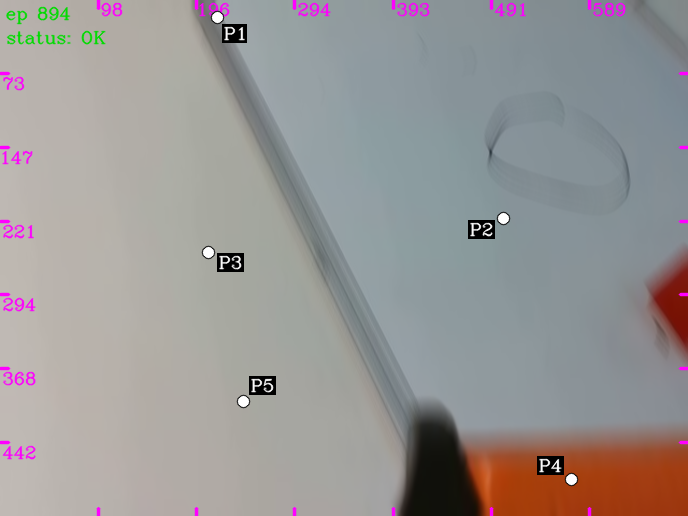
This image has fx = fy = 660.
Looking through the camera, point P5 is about 38.9 centimeters away.
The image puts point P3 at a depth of 44.2 centimeters.
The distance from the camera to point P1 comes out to 56.1 centimeters.
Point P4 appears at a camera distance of 8.9 centimeters.
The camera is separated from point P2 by 47.1 centimeters.
